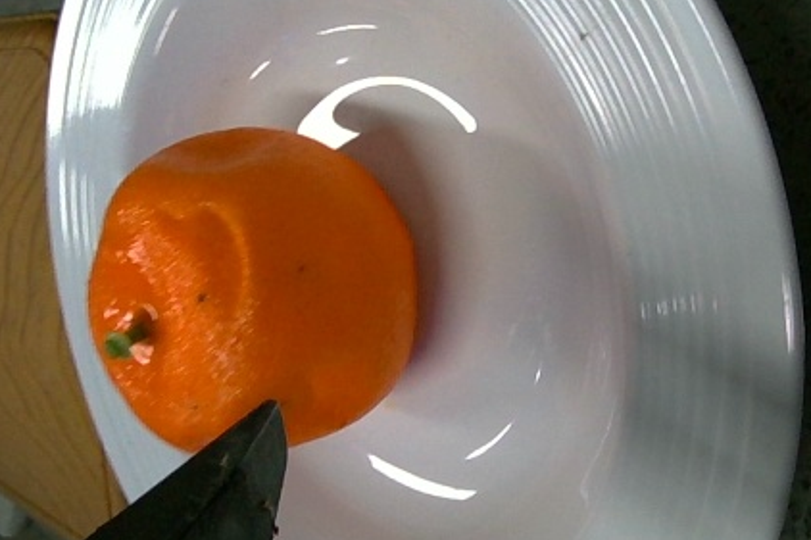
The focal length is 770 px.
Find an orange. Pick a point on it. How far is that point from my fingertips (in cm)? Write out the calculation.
Where the fingertips would meet: at (580, 421), depth ≈ 10.0 cm
Orange: at (252, 279), depth ≈ 14.5 cm
Ahead = object depth − fingertip depth = 14.5 − 10.0 = 4.5 cm
Right of the fingertips ≈ -5.8 cm
Down from the fingertips ≈ -1.7 cm
Straight-line distance = √(ahead² + right² + down²) = √(4.5² + (-5.8)² + (-1.7)²) = 7.5 cm
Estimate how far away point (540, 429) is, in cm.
16.9
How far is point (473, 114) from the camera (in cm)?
16.8
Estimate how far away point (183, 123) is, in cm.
20.4
